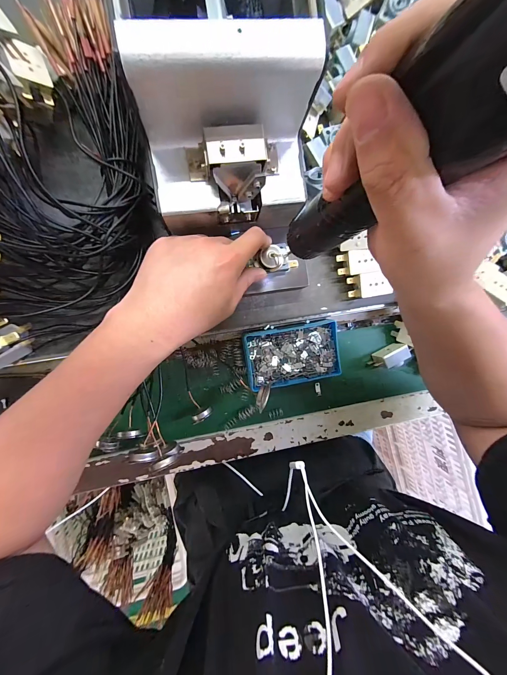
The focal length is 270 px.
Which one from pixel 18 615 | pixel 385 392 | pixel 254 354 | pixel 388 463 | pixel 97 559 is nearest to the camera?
pixel 18 615

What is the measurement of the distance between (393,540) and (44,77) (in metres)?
0.493

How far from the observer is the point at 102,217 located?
0.809 ft

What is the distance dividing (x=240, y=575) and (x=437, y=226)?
11.03 inches

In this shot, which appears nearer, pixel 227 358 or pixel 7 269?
pixel 7 269

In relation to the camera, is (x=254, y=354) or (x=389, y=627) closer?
(x=389, y=627)

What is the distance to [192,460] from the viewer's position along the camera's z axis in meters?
0.343

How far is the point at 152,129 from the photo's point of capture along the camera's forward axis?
0.680 feet

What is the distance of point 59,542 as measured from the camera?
75.4 cm

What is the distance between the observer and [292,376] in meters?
0.339

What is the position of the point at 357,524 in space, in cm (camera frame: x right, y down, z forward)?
(9.9, 17.8, 25.9)

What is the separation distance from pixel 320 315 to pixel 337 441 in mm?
200

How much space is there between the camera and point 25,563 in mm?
174

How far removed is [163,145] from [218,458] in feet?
1.097

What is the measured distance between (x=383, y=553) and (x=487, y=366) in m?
0.174

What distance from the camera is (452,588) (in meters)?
0.186

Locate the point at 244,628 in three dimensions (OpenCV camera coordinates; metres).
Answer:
(-0.006, 0.199, 0.187)

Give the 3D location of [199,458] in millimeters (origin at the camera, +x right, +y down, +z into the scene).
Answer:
(-68, 153, 345)

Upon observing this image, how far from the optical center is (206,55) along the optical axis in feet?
0.531

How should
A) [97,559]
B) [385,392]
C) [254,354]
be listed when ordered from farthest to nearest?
[97,559]
[385,392]
[254,354]

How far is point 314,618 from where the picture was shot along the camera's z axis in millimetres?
188

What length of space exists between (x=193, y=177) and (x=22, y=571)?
0.298 metres

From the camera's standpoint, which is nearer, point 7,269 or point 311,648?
point 311,648
